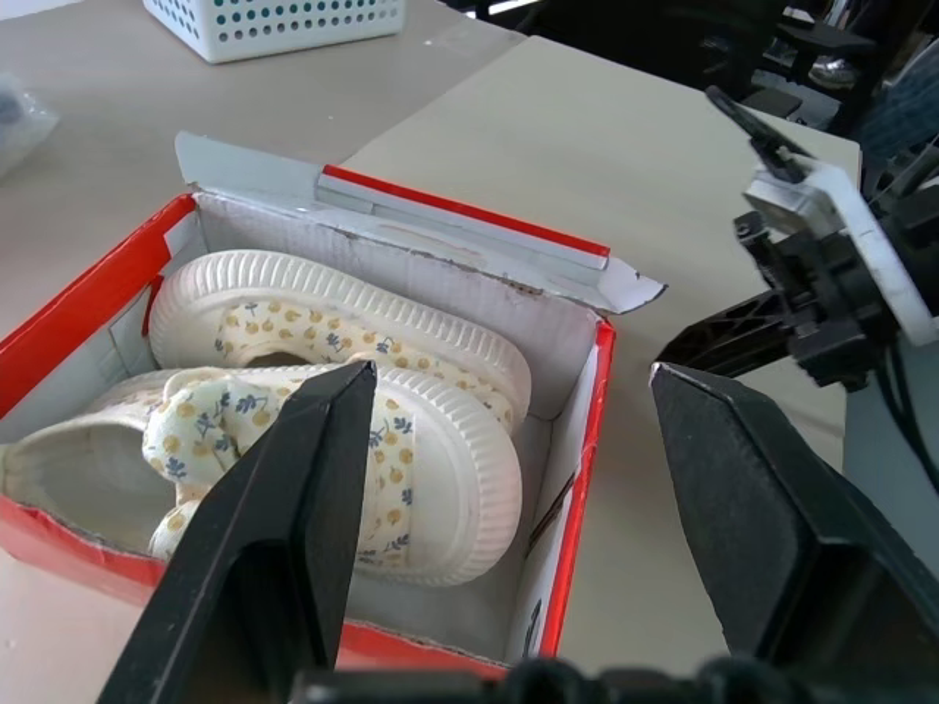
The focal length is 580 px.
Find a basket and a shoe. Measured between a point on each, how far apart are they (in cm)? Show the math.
Basket: pixel (226, 30), depth ≈ 45.6 cm
Shoe: pixel (242, 307), depth ≈ 19.7 cm
Difference across the image ≈ 26.8 cm
Depth difference = 45.6 - 19.7 = 25.9 cm
Distance = √(difference across the image² + depth difference²) = √(26.8² + 25.9²) = 37.3 cm
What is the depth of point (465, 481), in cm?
16.5
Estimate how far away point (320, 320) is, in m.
0.20
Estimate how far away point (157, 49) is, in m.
0.48
